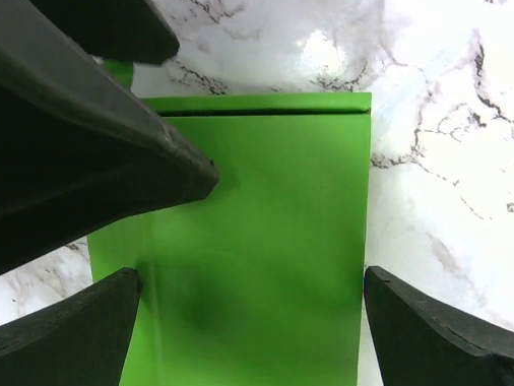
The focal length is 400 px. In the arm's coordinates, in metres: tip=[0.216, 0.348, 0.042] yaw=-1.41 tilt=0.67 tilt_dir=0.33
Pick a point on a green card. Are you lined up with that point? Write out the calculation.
Green card: at (248, 326)
Spot straight below the gripper: (249, 277)
Gap right in the picture ≈ -0.001 m
Gap up in the picture ≈ -0.018 m
Picture right, in the arm's axes = (cos(yaw), sin(yaw)) = (cos(-1.41), sin(-1.41)) = (0.160, -0.987)
Picture up, in the arm's axes = (-sin(yaw), cos(yaw)) = (0.987, 0.160)
Move = gap right · picture right + gap up · picture up = -0.001 · (0.160, -0.987) + (-0.018) · (0.987, 0.160) = (-0.018, -0.002) m
Target = tip + move = (0.216, 0.348) + (-0.018, -0.002) = (0.198, 0.346) m
Length of the move = √((-0.018)² + (-0.002)²) = 0.018 m
Lined up (within 0.02 m)? 0.018 < 0.02, so yes
